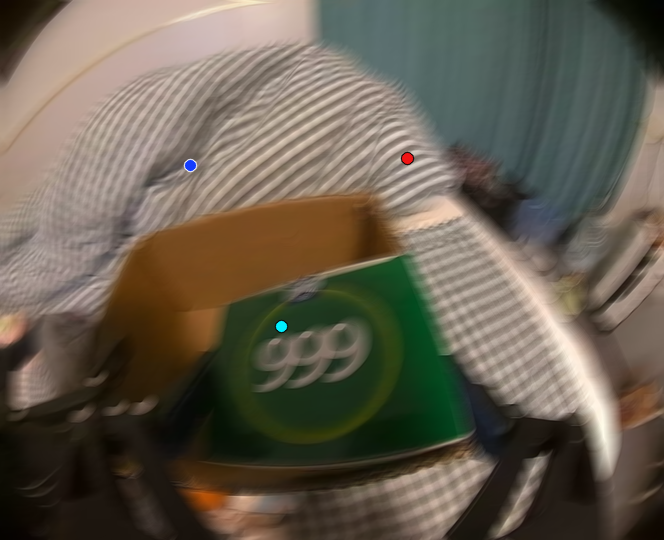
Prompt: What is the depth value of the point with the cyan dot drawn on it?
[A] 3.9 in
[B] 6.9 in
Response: [A]

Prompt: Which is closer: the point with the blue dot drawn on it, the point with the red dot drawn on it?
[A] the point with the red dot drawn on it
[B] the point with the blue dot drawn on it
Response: [B]

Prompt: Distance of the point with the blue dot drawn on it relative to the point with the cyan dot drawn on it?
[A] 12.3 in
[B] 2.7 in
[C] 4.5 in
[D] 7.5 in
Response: [A]

